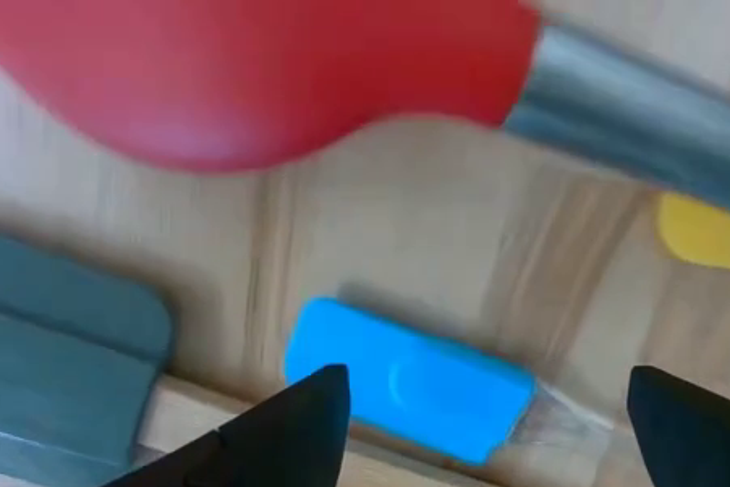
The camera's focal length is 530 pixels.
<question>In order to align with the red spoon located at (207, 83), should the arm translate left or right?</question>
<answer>left</answer>
